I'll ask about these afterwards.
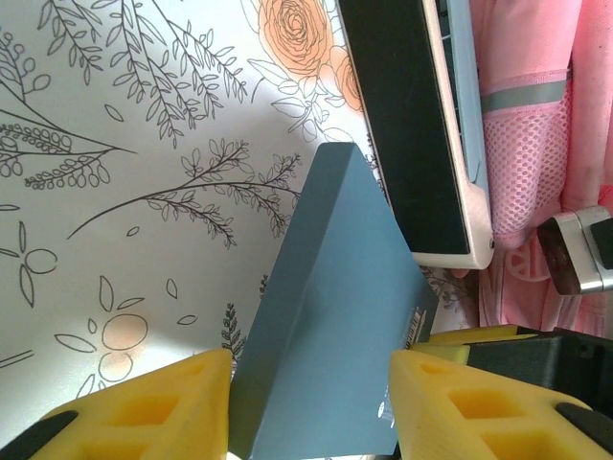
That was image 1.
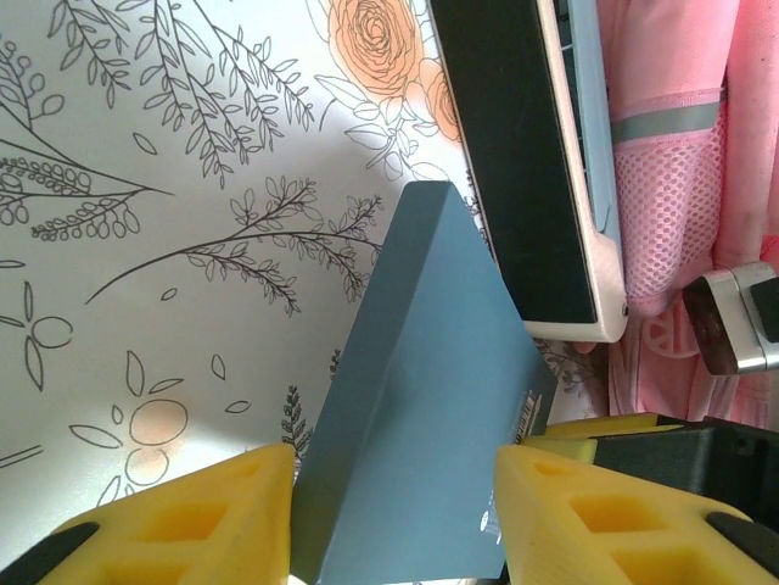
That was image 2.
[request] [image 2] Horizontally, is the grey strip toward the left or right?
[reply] right
